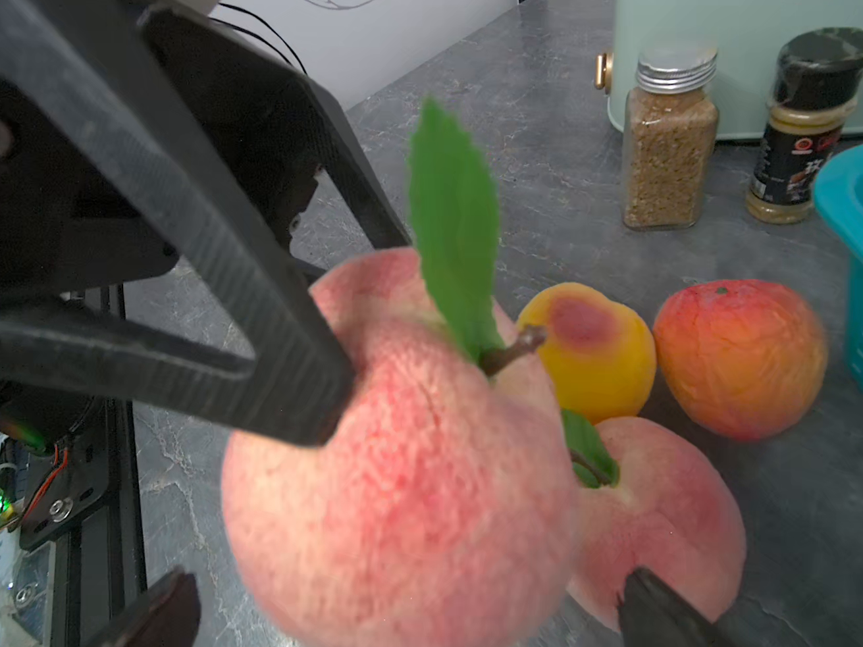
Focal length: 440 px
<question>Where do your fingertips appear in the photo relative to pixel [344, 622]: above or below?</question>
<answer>above</answer>
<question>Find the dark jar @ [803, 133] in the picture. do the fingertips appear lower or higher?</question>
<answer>lower</answer>
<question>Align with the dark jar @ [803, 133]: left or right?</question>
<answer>right</answer>
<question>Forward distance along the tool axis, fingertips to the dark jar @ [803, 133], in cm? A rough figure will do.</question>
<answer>21</answer>
